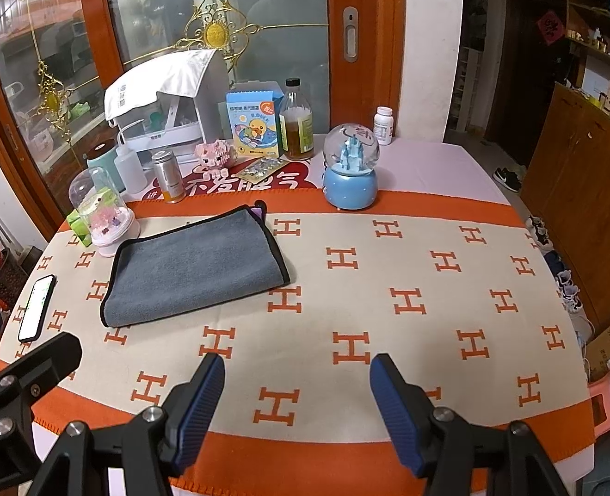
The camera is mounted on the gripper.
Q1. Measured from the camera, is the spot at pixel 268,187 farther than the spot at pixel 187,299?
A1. Yes

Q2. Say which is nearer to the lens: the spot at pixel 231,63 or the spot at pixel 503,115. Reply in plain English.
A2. Between the spot at pixel 231,63 and the spot at pixel 503,115, the one closer to the camera is the spot at pixel 231,63.

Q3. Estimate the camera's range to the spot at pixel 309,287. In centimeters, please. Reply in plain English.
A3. The picture puts the spot at pixel 309,287 at a depth of 40.4 centimetres.

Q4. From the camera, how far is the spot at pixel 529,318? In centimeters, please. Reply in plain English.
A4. The depth of the spot at pixel 529,318 is 34.3 centimetres.

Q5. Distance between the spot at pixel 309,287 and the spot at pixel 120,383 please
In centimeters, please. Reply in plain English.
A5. Going straight from the spot at pixel 309,287 to the spot at pixel 120,383 covers 30.9 centimetres.

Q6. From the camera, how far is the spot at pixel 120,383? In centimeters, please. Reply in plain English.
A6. The picture puts the spot at pixel 120,383 at a depth of 29.6 centimetres.

